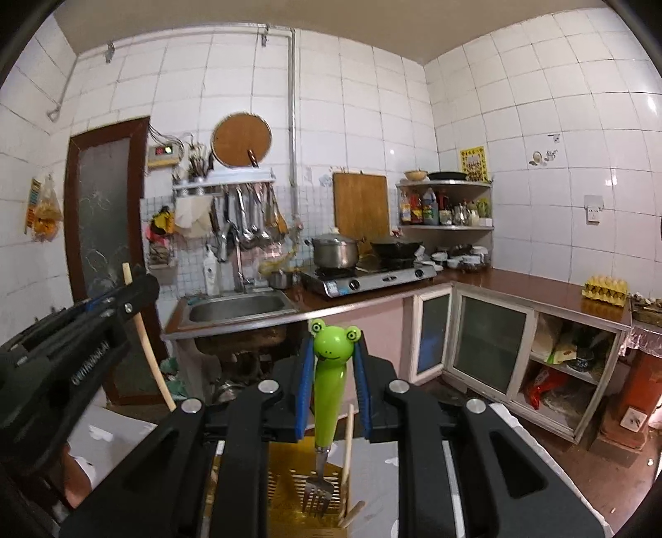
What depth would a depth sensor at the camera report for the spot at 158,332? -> Maybe 1.26 m.
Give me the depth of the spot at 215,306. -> 1.14 m, roughly.
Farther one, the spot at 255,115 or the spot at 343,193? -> The spot at 343,193 sits farther back.
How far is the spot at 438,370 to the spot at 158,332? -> Just about 1.78 m.
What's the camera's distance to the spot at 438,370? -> I'd estimate 1.47 m.
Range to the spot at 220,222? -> Somewhere near 1.30 m.
